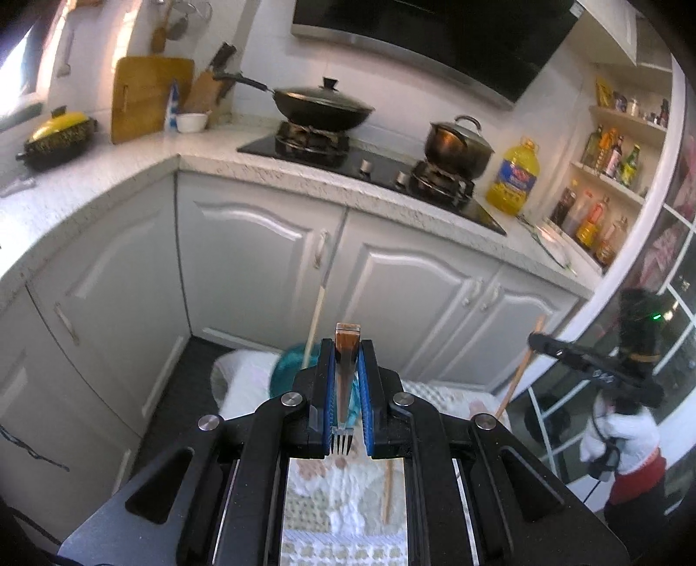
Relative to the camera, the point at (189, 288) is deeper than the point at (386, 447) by 71.8 cm.
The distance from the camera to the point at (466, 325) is 80.4 cm.
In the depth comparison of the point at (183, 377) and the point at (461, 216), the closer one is the point at (461, 216).
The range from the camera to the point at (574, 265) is 72.4 cm.
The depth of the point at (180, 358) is 86.5 cm.
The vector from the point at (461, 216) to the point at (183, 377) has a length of 105.6 cm.
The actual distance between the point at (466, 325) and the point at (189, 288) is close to 92.4 cm.
